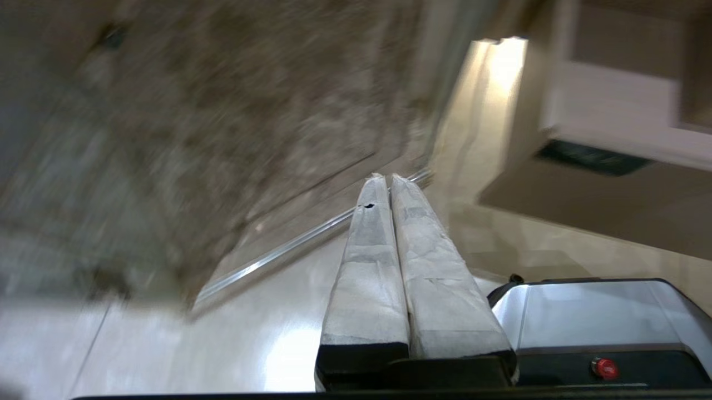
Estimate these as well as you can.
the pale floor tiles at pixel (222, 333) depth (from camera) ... 65 cm
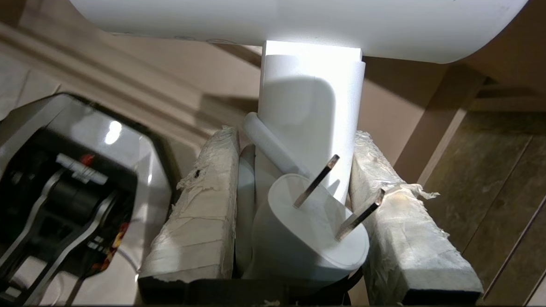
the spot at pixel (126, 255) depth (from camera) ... 70 cm
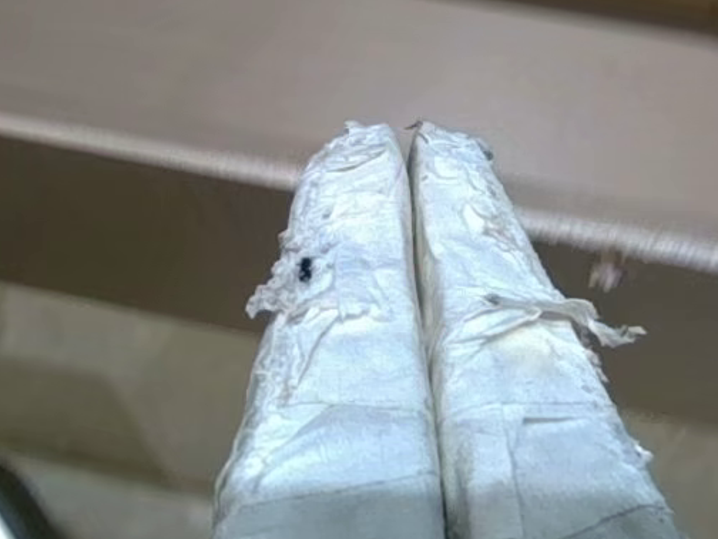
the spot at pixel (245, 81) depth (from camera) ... 44 cm
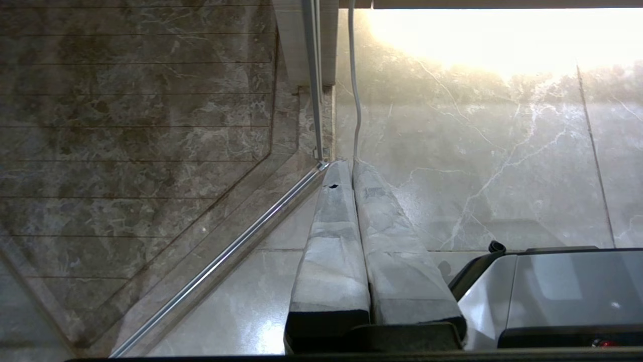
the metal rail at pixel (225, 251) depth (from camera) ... 60 cm
